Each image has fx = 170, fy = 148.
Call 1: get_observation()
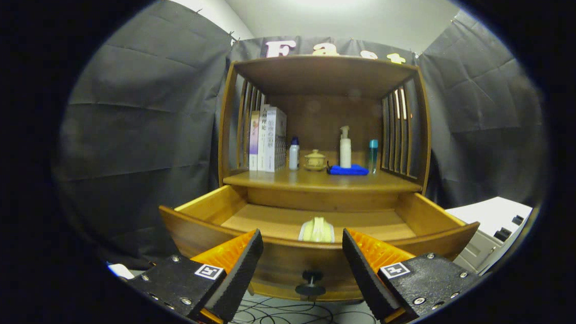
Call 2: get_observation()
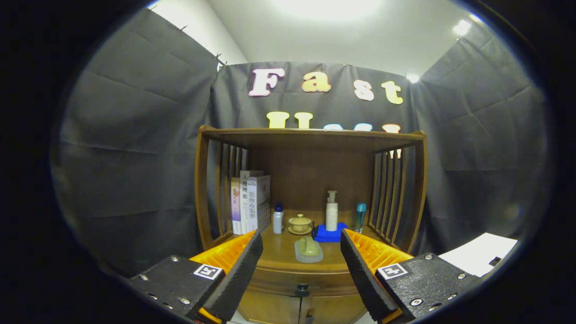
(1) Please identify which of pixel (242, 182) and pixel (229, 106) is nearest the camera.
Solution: pixel (242, 182)
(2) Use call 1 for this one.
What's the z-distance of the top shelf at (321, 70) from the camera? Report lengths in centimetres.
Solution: 42.4
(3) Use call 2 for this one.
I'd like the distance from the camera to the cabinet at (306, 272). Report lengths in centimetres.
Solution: 32.7
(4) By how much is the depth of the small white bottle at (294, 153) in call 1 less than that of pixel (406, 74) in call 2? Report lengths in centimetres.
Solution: 49.7
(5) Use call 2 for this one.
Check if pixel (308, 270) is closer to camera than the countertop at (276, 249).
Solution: Yes
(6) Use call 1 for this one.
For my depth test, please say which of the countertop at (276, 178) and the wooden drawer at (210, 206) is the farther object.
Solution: countertop
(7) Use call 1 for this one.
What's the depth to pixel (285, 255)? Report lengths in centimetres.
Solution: 16.0
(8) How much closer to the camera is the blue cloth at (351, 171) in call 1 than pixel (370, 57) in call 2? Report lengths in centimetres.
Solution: 119.4
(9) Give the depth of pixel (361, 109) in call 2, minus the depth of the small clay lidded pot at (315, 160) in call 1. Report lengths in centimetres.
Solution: 49.4
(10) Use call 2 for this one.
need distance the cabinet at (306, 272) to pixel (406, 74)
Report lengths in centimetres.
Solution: 188.1
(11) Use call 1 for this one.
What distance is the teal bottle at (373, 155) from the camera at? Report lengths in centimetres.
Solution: 57.8
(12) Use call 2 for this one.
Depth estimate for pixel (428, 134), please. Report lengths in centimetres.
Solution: 89.1
